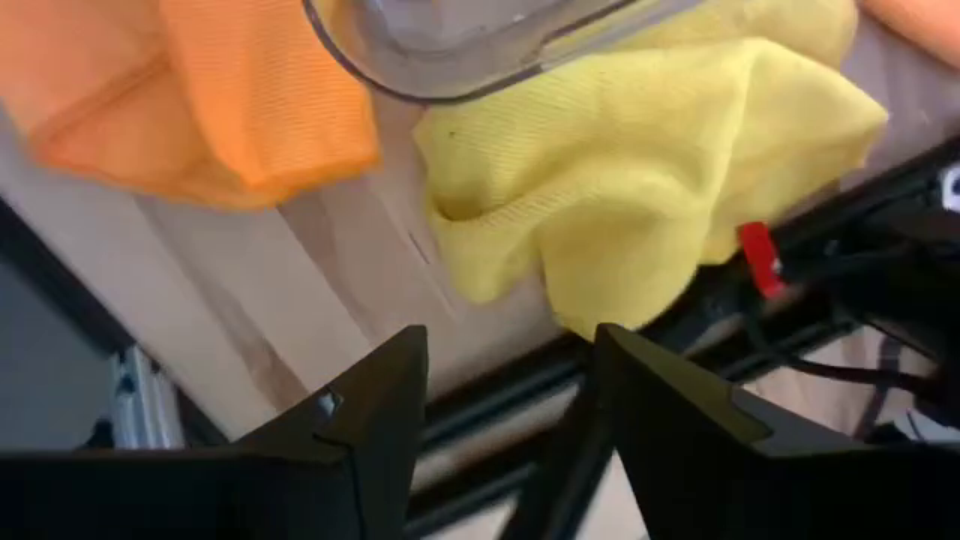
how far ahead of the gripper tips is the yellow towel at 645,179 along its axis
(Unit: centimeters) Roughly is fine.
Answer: Approximately 9 centimeters.
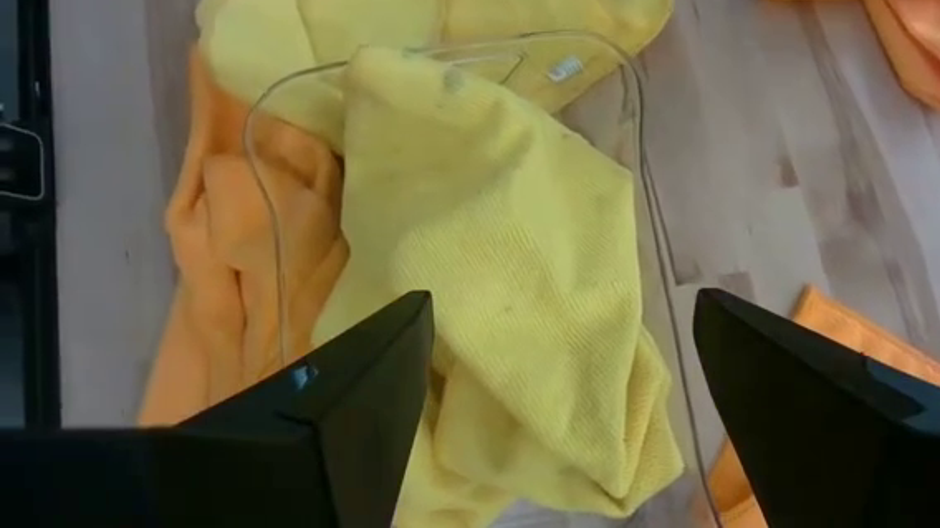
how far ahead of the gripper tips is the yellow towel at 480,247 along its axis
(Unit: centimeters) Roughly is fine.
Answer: Approximately 10 centimeters.
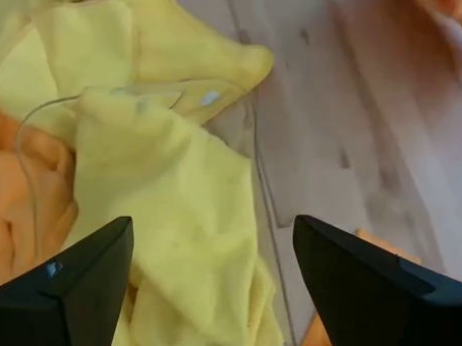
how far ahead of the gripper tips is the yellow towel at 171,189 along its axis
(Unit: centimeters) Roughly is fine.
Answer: Approximately 10 centimeters.
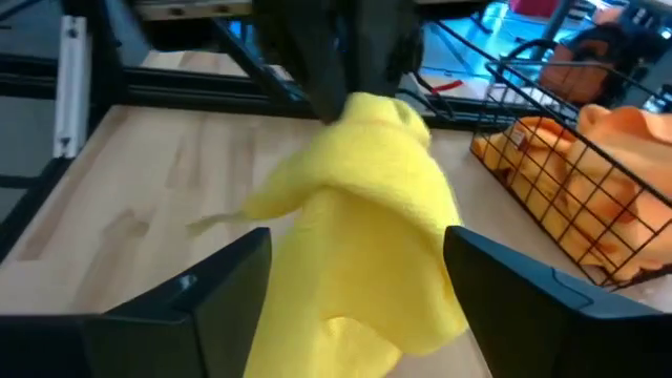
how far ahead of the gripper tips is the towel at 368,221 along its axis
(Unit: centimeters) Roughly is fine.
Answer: Approximately 2 centimeters.
